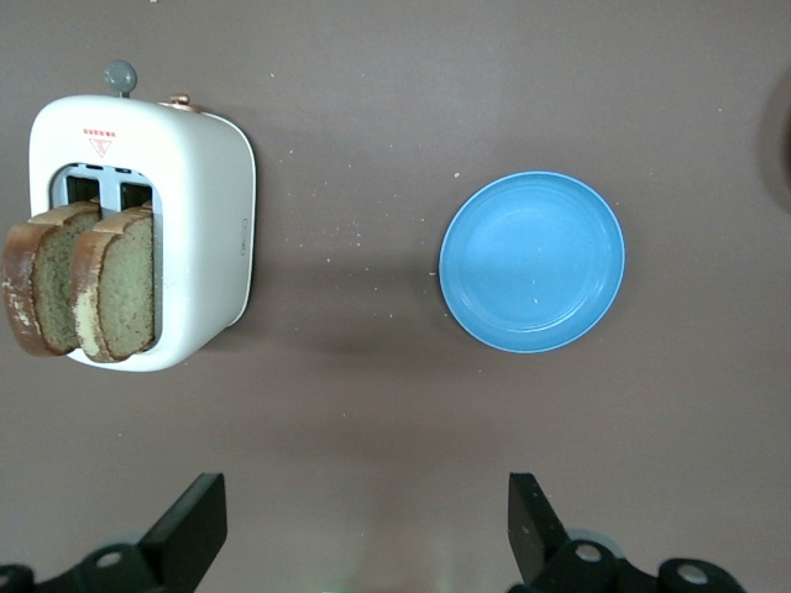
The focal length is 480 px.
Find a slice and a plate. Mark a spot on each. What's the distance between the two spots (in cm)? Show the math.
Slice: pixel (40, 246), depth ≈ 31.5 cm
Plate: pixel (534, 252), depth ≈ 52.9 cm
Gap in the image plane ≈ 38.8 cm
Depth gap = 52.9 − 31.5 = 21.4 cm
Straight-line distance = √(gap in the image plane² + depth gap²) = √(38.8² + 21.4²) = 44.3 cm
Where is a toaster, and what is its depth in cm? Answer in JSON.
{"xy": [171, 155], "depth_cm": 35.9}
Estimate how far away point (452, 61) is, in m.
0.484
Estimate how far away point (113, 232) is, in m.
0.328
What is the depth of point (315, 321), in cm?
56.2
